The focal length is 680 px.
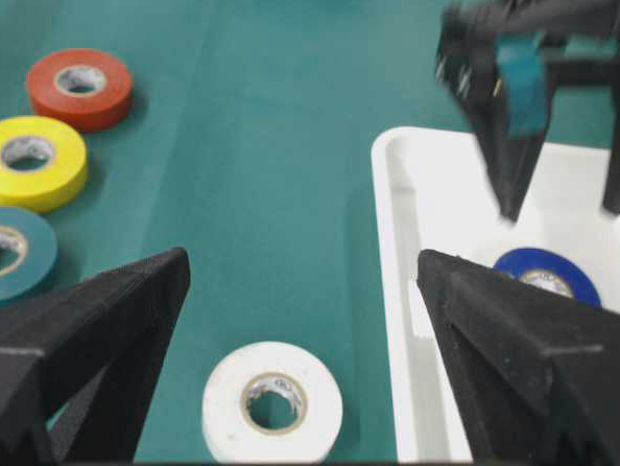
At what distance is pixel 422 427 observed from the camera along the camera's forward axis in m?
0.363

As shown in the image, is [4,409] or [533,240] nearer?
[4,409]

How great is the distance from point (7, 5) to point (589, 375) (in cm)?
57.8

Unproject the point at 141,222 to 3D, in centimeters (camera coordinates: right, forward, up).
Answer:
(-10.7, 43.1, 0.7)

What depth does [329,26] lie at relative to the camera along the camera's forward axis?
58.5cm

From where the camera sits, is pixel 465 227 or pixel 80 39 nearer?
pixel 465 227

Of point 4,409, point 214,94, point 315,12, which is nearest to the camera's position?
point 4,409

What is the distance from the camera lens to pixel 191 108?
1.643 ft

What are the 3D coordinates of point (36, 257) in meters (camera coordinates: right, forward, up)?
(-0.156, 0.386, -0.014)

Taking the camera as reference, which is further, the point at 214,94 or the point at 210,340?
the point at 214,94

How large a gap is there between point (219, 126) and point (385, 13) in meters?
0.213

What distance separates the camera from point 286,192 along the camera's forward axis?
0.459 m

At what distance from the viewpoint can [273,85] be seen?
1.734 ft

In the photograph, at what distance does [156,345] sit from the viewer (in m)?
0.134

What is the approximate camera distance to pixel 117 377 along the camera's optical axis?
126 mm

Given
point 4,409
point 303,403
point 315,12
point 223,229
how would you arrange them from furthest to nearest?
point 315,12 → point 223,229 → point 303,403 → point 4,409

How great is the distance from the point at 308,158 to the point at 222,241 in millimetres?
96

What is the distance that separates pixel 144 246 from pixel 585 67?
0.877ft

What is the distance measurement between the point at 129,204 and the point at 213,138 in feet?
0.267

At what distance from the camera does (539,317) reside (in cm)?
10.1

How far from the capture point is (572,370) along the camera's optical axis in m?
0.083

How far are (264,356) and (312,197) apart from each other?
141 mm

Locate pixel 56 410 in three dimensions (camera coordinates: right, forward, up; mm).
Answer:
(-34, 92, -24)
